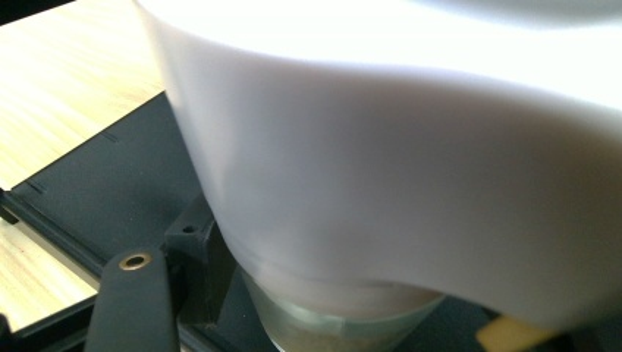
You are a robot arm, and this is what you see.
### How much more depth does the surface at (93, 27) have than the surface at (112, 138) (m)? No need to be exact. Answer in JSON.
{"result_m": 0.12}

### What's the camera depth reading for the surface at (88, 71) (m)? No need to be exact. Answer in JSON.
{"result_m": 0.25}

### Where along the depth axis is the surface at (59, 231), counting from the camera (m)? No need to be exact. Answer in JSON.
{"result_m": 0.14}

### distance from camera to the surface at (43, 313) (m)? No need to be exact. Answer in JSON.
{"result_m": 0.13}

